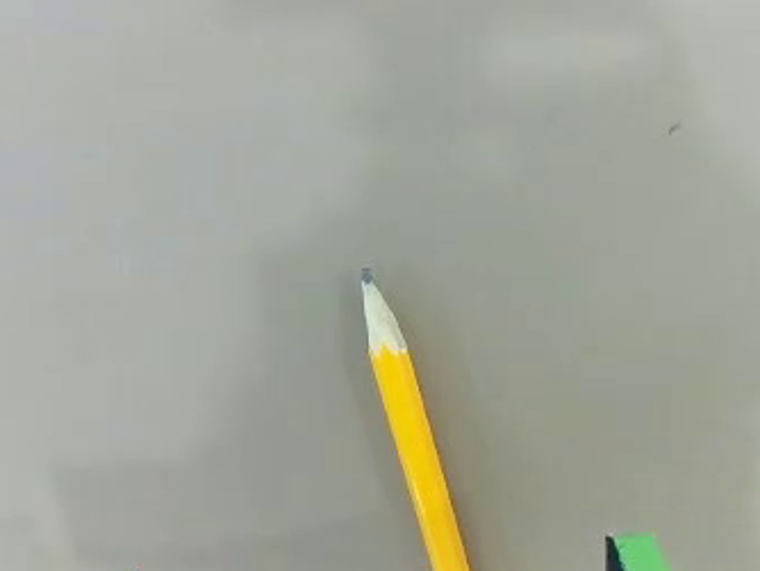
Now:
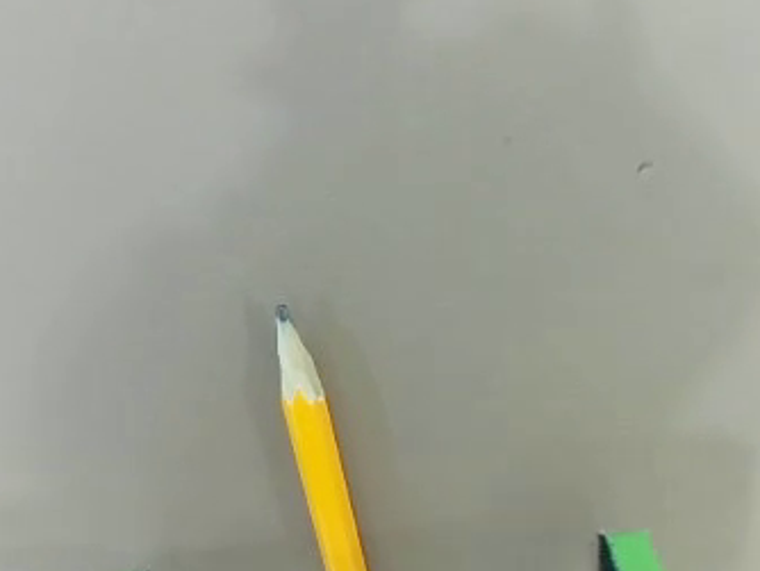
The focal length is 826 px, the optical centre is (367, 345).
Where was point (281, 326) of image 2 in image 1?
[366, 288]
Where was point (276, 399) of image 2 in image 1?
[366, 358]
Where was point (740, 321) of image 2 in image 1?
out of view
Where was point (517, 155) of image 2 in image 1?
[560, 127]
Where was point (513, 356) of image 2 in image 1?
[572, 306]
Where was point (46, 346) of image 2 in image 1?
[162, 322]
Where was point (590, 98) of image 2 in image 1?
[619, 73]
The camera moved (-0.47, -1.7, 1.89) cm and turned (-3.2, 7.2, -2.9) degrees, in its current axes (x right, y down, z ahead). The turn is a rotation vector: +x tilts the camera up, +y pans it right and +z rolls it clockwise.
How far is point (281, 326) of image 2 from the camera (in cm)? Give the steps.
Same point in image 1: (366, 288)
Lens distortion: small
With the camera's turn undone = (366, 288) rotated by (3.2, -7.2, 2.9) degrees = (265, 238)
Disparity in y = 238 - 326 = -88 px
Pixels from centre = 238 - 345 = -107 px
Depth = (focal length * move down - pixels from centre * move ahead) / disparity = (826 * (-1.7) - (-107) * 1.89) / (-88) = (-1404.2 - (-202.23)) / (-88) = -1201.97 / (-88) = 13.7 cm
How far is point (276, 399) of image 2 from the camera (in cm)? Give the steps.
Same point in image 1: (366, 358)
Lens distortion: small
With the camera's turn undone = (366, 358) rotated by (3.2, -7.2, 2.9) degrees = (262, 309)
Disparity in y = 309 - 399 = -90 px
Pixels from centre = 309 - 345 = -36 px
Depth = (focal length * move down - pixels from centre * move ahead) / disparity = (826 * (-1.7) - (-36) * 1.89) / (-90) = (-1404.2 - (-68.04)) / (-90) = -1336.16 / (-90) = 14.8 cm
